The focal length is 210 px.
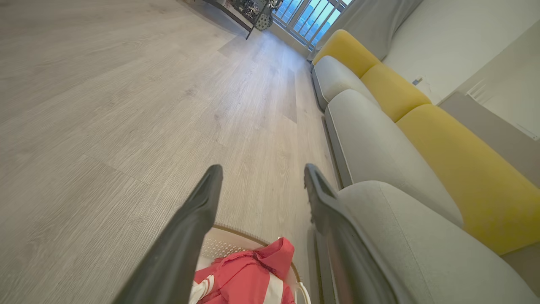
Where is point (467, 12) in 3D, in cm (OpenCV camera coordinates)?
(224.5, -149.6, 215.9)

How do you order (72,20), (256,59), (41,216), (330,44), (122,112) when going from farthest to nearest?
1. (330,44)
2. (256,59)
3. (72,20)
4. (122,112)
5. (41,216)

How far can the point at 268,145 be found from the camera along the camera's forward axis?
105.7cm

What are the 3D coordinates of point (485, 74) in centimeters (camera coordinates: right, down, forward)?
(195.8, -63.7, 174.1)

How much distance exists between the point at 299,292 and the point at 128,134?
65.8cm

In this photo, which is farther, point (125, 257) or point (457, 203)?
point (457, 203)

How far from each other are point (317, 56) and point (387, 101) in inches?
50.85

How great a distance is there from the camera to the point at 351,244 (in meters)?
0.068

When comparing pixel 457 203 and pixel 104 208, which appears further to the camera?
pixel 457 203

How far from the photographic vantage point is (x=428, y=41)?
247.5 centimetres

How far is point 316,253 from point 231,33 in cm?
203.1

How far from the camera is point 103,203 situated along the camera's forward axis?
18.96 inches

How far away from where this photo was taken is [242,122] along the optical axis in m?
1.062

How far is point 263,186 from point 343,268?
78.2cm

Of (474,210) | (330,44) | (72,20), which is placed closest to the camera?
(72,20)

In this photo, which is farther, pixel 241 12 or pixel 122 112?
pixel 241 12

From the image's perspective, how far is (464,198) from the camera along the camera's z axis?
1.087 m

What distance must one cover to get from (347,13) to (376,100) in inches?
71.07

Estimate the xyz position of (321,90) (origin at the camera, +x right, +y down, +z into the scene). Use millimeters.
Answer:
(536, -548, 2053)

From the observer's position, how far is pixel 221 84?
120.2 cm

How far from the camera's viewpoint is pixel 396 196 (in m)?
0.619

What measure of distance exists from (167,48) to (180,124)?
0.600 metres

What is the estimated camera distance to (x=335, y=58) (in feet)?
9.021
